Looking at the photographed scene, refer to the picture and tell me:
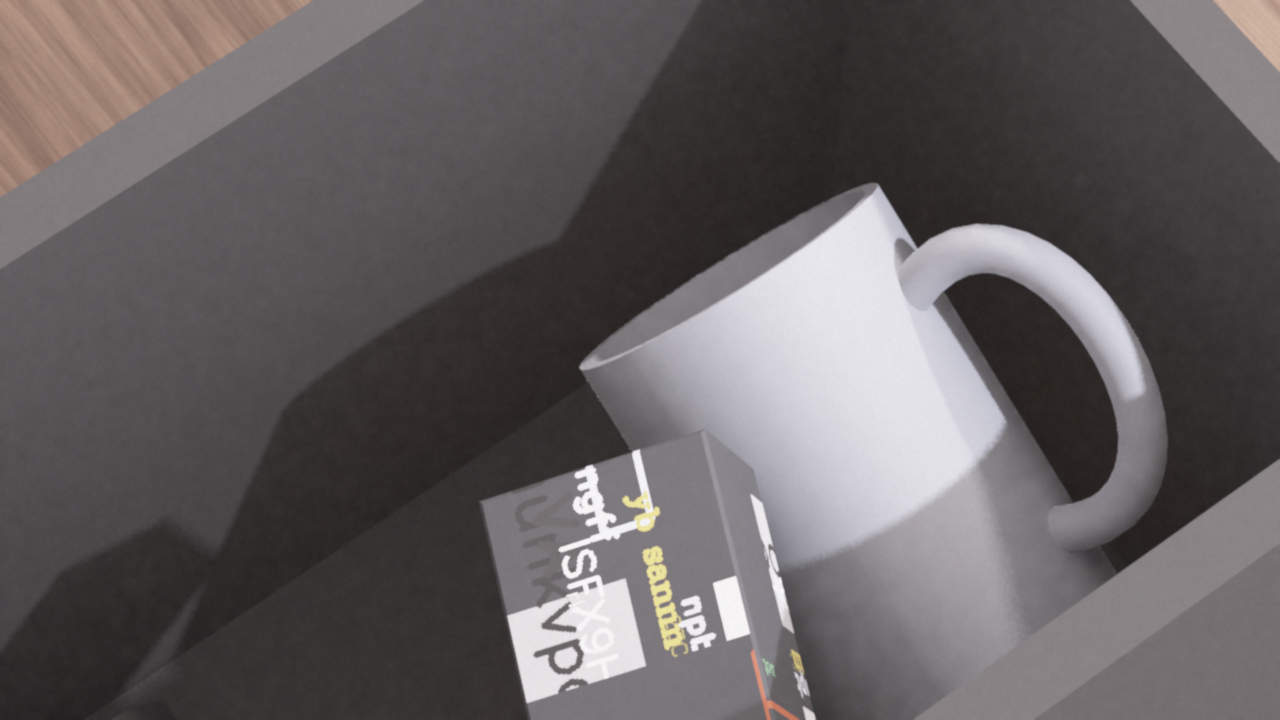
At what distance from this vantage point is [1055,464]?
103.3 centimetres

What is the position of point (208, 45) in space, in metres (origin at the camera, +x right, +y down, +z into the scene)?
(-0.109, -0.079, 1.095)

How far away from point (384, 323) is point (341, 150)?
0.084 meters

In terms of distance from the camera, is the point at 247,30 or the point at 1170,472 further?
the point at 247,30

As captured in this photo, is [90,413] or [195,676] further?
[195,676]

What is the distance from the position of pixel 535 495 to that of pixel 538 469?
0.192m

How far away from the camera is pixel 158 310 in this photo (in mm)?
876

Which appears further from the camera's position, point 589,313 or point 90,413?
point 589,313

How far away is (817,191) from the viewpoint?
1050 mm

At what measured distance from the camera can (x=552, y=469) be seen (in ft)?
3.415

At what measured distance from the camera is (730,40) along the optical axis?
3.121 feet

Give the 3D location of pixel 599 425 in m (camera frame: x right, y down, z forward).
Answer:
(-0.010, 0.016, 1.046)

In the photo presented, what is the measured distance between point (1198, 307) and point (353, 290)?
0.585ft

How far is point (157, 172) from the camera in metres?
0.831

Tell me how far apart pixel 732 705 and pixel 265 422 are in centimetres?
16.8

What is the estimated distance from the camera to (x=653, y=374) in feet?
2.870

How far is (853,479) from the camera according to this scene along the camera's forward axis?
0.870m
